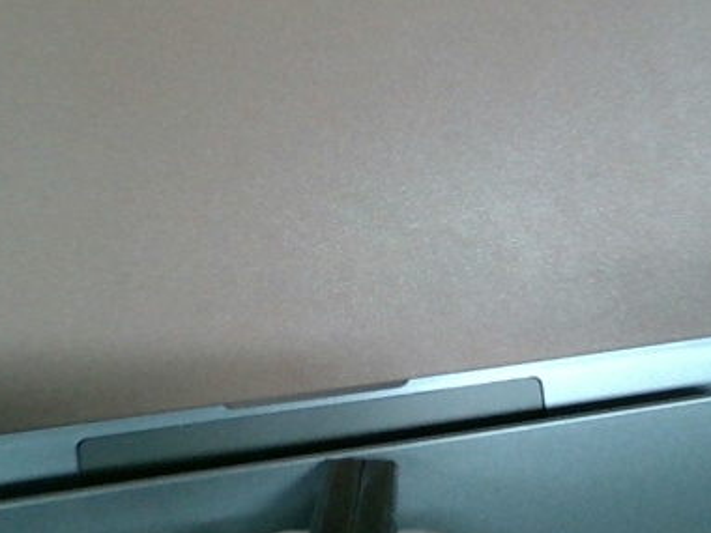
Question: Please report the distance between the lens and the surface at 195,496. No need to be exact.
Answer: 0.16 m

Question: Camera-to-surface at 58,404 range? No need to be exact.
Answer: 0.22 m

Question: distance from camera to the surface at 193,186? No need to be exact.
Answer: 0.22 m

Question: I'd like to know the distance between the surface at 680,23 and the surface at 195,496. No need to be exact.
Answer: 0.21 m

